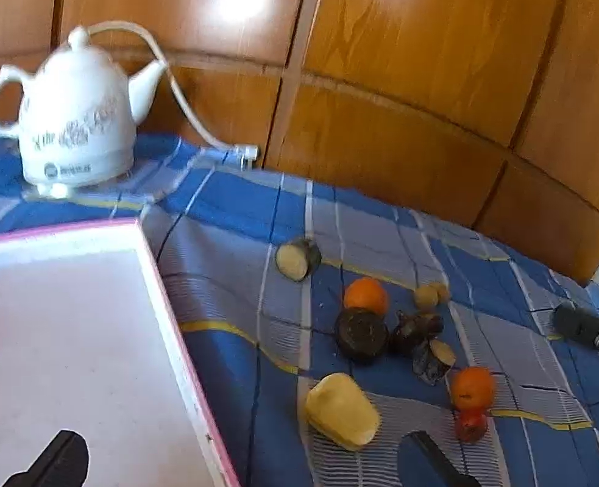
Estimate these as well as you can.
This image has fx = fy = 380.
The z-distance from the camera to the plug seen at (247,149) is 553 mm.
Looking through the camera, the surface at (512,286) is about 501 mm away.
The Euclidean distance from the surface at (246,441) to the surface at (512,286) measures 480 mm.
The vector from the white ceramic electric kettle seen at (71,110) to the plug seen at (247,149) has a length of 270 mm.
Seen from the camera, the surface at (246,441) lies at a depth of 179 mm.
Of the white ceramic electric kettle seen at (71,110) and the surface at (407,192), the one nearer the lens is the white ceramic electric kettle seen at (71,110).
